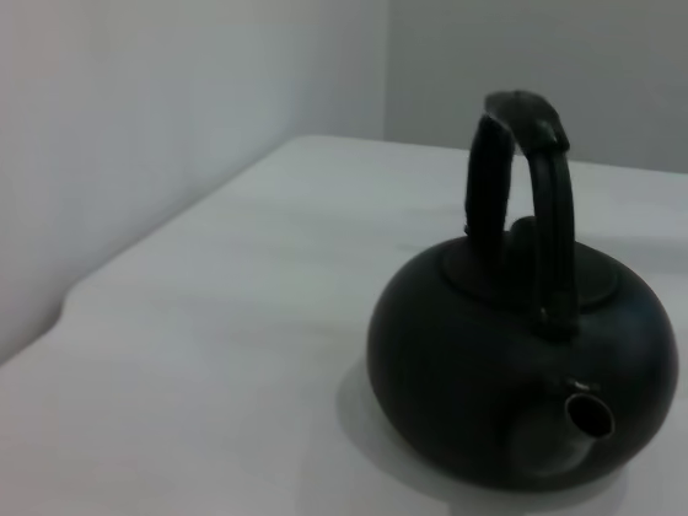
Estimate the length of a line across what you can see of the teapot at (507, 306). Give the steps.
Physical span ~ 11.5 cm
Opposite edges: (370, 382), (604, 253)
Apparent span = sqrt((604 - 370)**2 + (382 - 253)**2) = 267 px
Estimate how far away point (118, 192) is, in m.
0.542
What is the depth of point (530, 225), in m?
0.301
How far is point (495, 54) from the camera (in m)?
0.882
